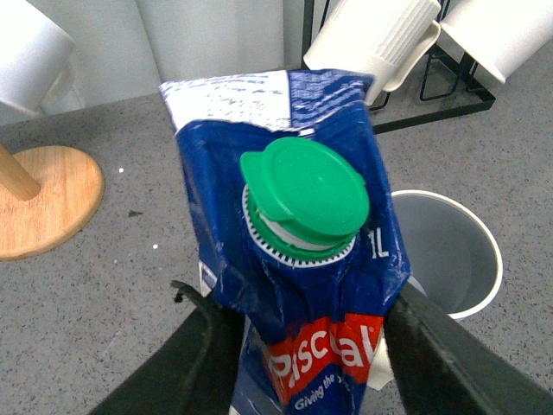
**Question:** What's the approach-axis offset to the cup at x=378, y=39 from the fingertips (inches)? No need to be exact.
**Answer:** Around 9 in forward.

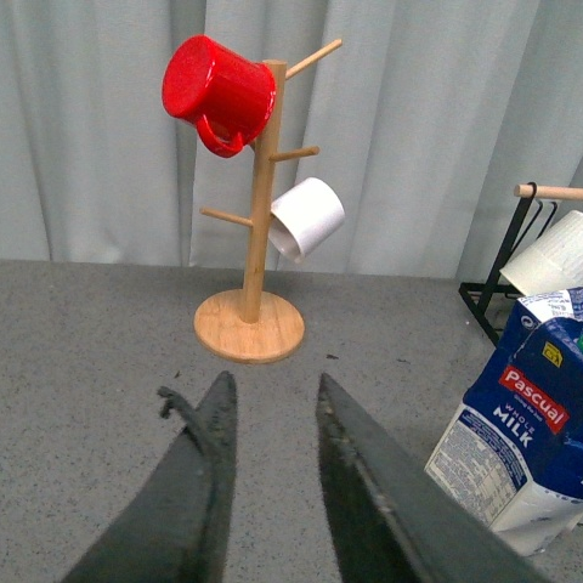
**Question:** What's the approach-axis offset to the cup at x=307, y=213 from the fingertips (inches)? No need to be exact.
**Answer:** Around 16 in forward.

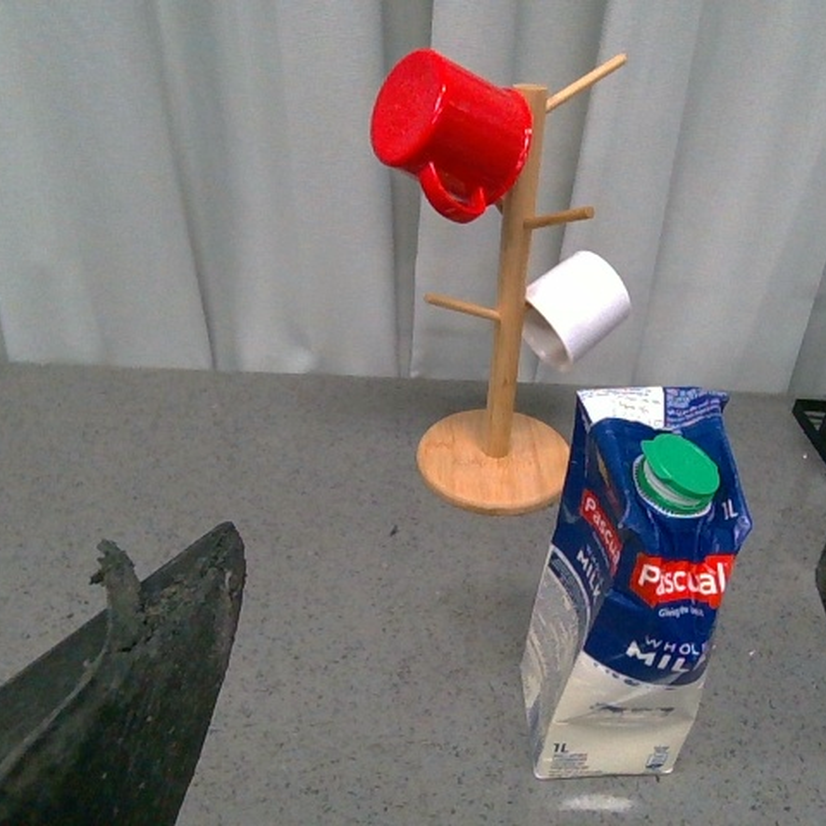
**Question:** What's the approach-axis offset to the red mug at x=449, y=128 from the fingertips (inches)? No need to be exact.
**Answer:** Around 13 in forward.

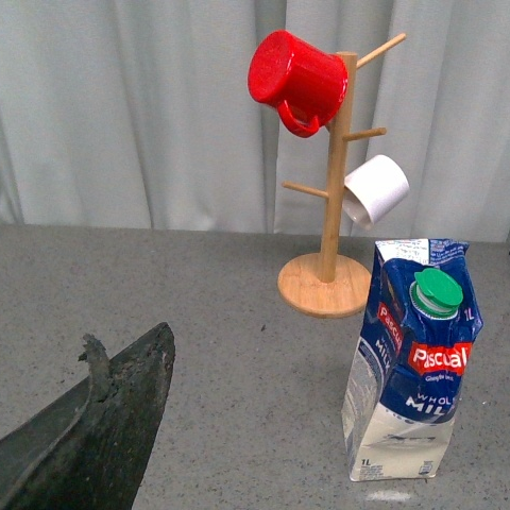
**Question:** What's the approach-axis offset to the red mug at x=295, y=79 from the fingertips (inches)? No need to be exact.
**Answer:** Around 13 in forward.

